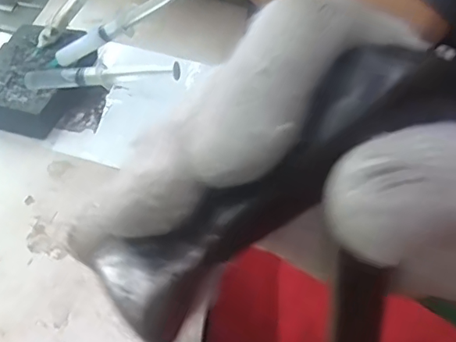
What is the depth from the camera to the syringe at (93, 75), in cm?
44.6
